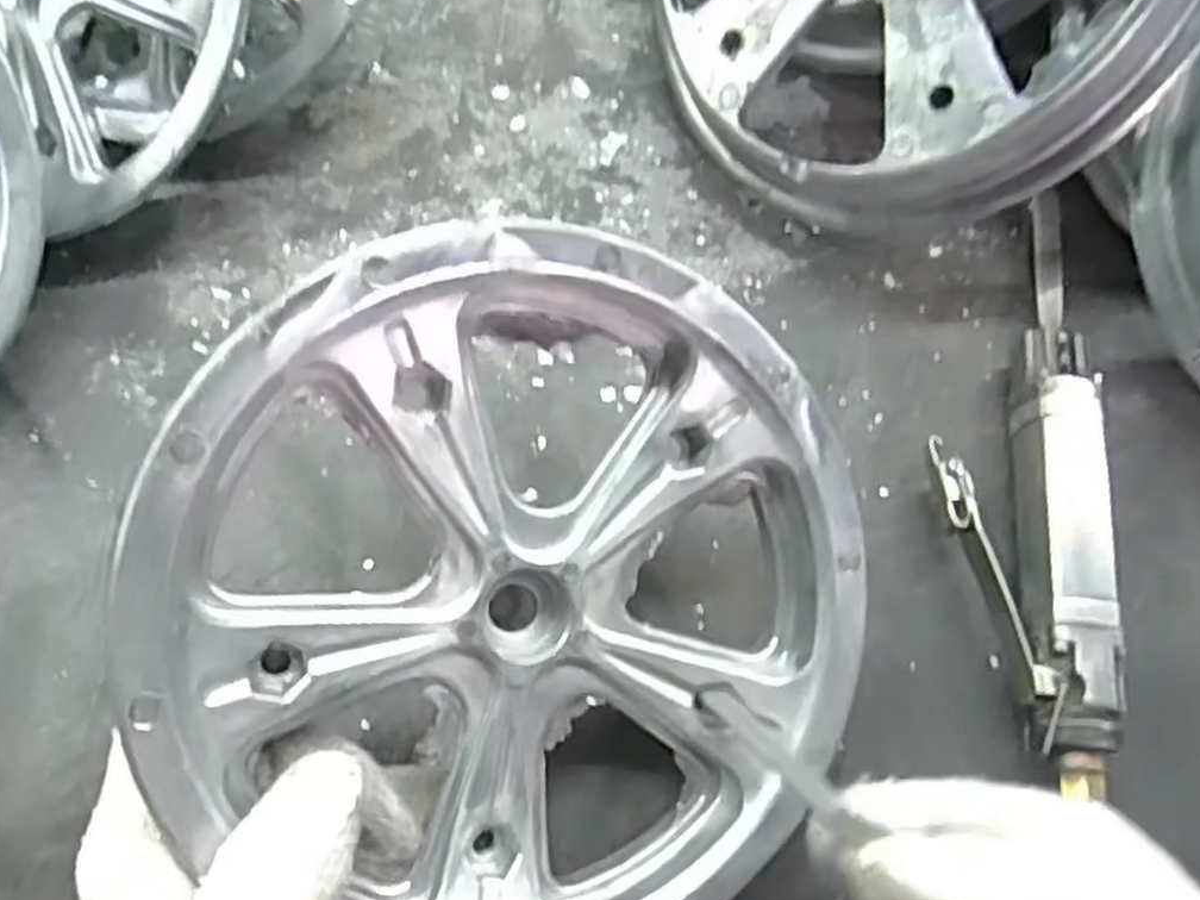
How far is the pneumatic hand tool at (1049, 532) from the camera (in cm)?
34.2
